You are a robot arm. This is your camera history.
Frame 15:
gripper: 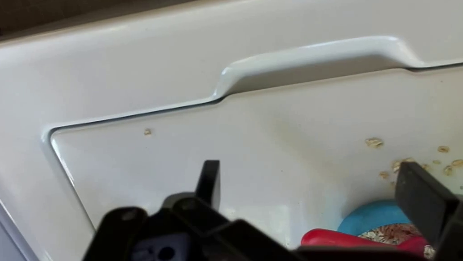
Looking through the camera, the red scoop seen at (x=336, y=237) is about 10 inches away.
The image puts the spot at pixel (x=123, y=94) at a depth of 11 inches.
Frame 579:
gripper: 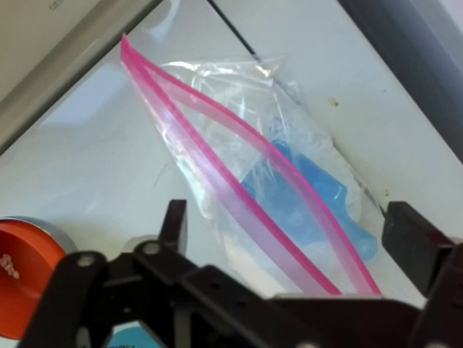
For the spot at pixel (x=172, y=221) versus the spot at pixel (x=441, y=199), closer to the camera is the spot at pixel (x=172, y=221).
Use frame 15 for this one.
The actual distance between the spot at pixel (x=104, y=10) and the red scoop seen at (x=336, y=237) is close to 44 inches.
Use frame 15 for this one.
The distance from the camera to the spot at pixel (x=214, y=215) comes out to 4 inches.
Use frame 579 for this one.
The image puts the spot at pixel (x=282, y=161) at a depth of 14 inches.
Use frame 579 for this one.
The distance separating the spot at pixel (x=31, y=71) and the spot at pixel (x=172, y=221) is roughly 11 inches.
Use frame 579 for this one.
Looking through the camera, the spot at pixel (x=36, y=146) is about 14 inches away.
